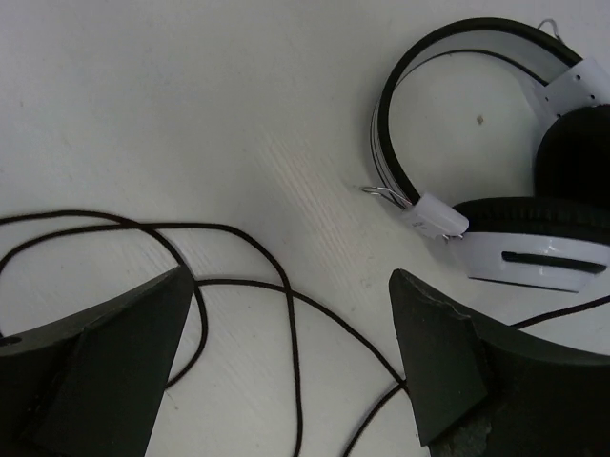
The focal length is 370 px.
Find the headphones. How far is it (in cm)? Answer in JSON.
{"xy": [545, 240], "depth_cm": 20.9}
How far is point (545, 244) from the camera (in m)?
0.210
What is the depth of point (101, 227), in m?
0.268
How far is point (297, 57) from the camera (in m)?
0.270
